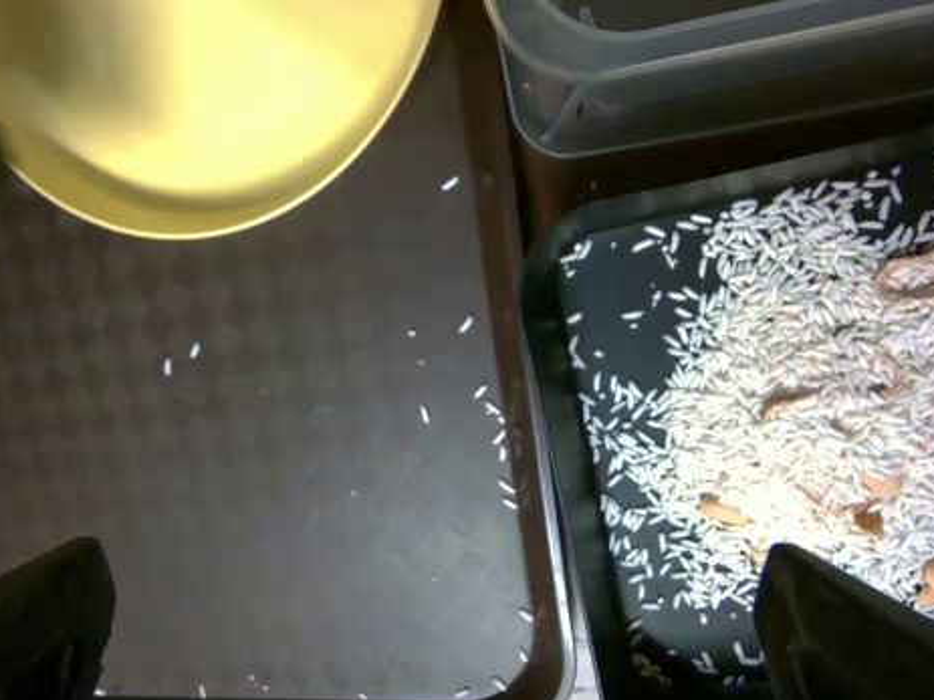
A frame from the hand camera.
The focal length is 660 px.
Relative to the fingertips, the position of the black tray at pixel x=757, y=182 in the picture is higher.
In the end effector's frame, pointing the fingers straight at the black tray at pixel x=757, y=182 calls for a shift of 9.9cm to the right and 3.9cm up.
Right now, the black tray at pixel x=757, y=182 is 16.6cm from the gripper tips.
